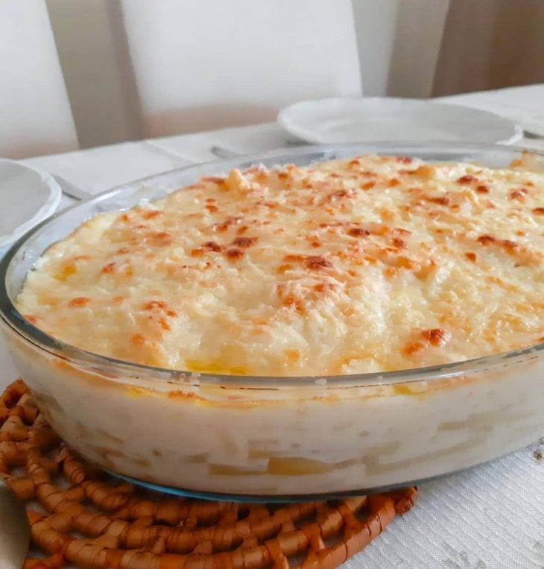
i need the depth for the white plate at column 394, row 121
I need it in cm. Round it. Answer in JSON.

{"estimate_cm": 112}

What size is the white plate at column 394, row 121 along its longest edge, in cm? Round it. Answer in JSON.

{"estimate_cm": 27}

